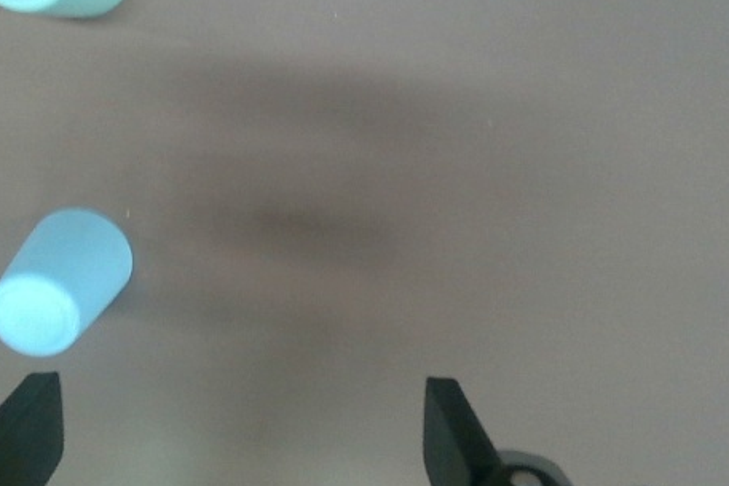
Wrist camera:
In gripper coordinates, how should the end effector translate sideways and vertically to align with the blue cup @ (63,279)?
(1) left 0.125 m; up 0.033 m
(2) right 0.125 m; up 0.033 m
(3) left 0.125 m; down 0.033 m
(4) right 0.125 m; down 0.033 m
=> (3) left 0.125 m; down 0.033 m
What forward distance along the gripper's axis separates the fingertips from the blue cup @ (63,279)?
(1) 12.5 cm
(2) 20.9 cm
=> (2) 20.9 cm
